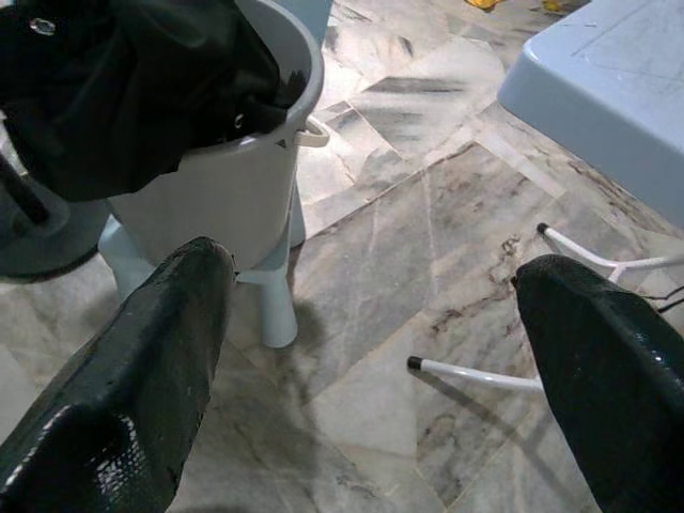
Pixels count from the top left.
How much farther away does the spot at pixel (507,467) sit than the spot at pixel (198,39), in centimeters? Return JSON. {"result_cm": 51.8}
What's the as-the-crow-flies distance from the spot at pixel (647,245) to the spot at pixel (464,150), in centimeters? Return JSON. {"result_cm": 56.8}
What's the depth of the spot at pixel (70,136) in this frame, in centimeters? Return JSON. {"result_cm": 29.6}
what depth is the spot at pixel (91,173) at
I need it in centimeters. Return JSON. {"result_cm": 31.8}
